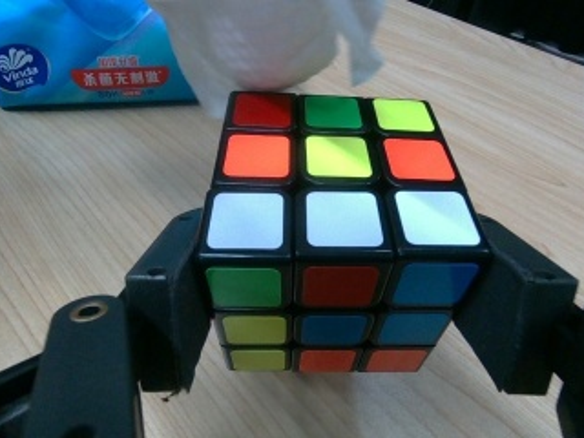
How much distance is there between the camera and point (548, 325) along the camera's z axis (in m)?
0.069

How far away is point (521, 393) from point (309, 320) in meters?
0.043

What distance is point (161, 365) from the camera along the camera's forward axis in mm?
71

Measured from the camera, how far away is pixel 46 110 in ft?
0.882

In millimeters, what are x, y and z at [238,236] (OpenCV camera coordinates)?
(-10, 3, 75)

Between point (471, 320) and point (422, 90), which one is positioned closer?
point (471, 320)

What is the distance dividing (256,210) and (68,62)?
23.4cm

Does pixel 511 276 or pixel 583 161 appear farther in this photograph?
pixel 583 161

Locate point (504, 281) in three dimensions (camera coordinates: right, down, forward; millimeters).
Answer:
(39, 12, 73)

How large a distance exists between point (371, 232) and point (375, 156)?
0.022m

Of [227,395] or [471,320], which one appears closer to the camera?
[471,320]

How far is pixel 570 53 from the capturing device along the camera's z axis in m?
1.762

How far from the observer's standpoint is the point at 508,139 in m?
0.275

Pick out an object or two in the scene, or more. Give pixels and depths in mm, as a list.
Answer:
- puzzle cube (342, 227): 76 mm

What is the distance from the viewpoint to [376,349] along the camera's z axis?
9.7 cm

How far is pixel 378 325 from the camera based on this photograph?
0.090 metres

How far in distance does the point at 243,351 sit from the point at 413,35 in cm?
38.7

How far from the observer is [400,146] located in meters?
0.091
